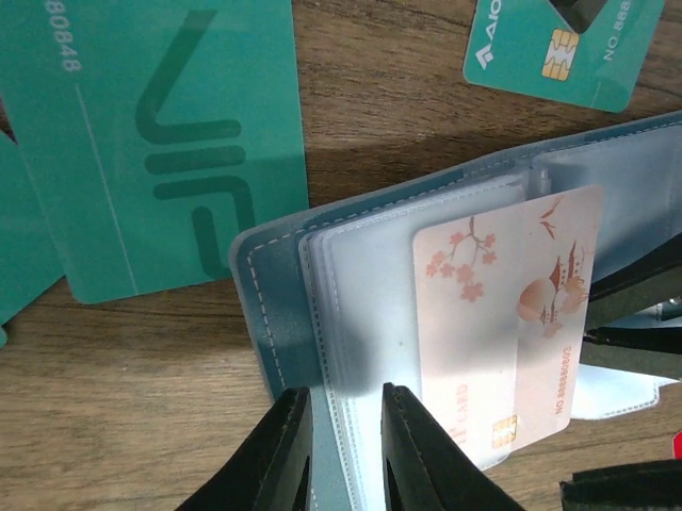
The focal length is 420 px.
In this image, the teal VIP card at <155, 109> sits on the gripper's left.
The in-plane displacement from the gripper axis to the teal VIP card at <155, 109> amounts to 1.5 in to the left and 2.5 in up.
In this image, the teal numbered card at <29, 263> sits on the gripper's left.
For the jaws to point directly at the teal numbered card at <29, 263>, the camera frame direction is up.
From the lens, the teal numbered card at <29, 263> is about 3.4 in away.
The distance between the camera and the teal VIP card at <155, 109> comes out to 3.2 in.
